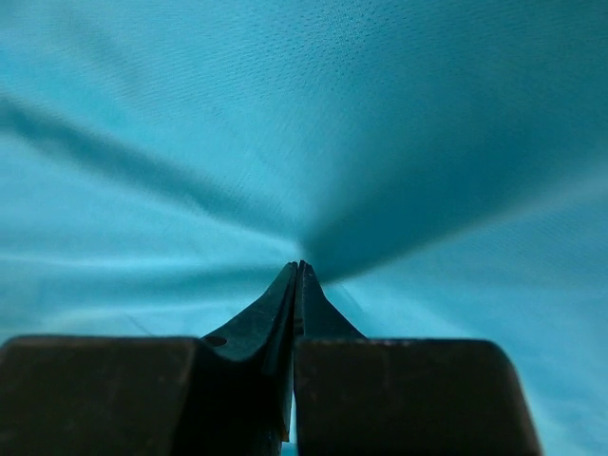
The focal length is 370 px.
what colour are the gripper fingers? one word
Black

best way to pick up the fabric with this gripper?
pinch a raised fold gently

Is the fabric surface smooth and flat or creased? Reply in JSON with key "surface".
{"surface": "creased"}

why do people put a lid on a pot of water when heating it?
so it boils faster

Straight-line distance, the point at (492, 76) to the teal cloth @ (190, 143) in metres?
0.096

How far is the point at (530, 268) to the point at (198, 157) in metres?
0.134

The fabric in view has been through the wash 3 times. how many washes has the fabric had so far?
The fabric has been washed 3 times.

